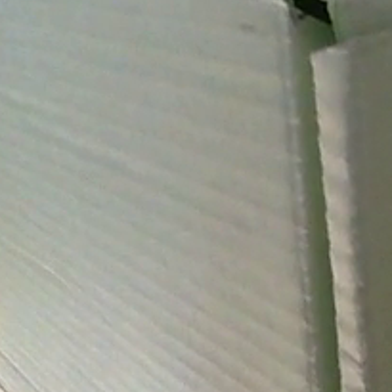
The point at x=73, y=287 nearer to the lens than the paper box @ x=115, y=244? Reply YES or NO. NO
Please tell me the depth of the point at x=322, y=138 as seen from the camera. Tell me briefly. It's roughly 67 mm from the lens.
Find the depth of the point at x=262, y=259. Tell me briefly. Looks like 80 mm.
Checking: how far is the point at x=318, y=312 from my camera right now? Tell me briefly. I'd say 76 mm.
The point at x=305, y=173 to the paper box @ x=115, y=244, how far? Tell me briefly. approx 48 mm
